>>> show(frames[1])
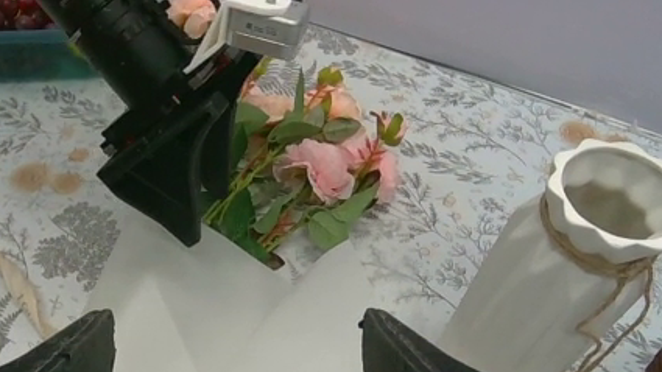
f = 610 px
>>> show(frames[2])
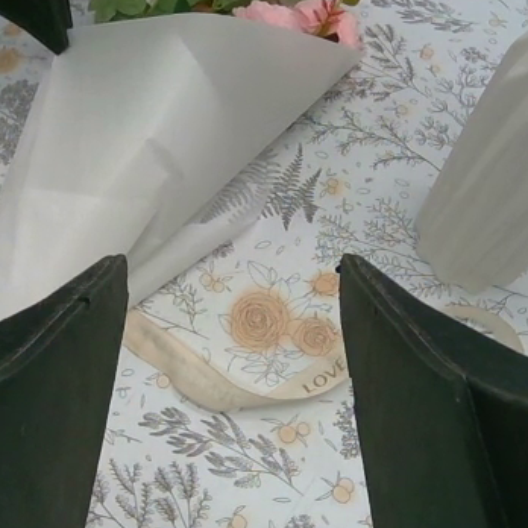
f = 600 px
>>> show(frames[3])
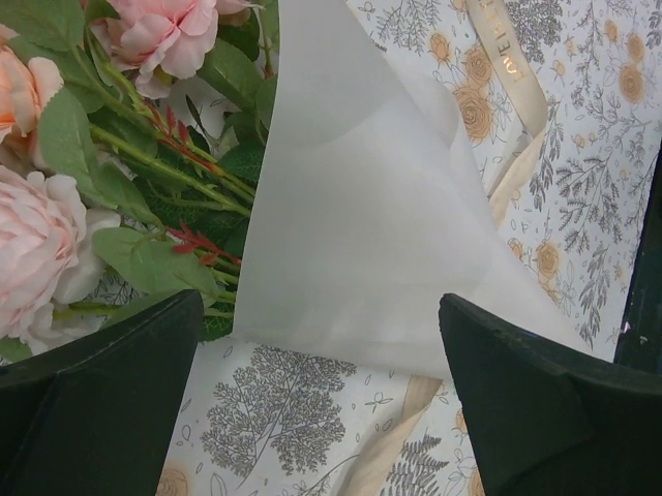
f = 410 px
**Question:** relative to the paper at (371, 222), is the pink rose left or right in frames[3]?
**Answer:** left

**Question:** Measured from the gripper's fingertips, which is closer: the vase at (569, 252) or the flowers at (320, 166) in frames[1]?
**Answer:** vase

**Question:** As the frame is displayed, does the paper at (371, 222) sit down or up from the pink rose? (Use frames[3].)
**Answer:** down

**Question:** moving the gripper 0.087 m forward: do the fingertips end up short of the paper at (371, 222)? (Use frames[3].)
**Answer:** no

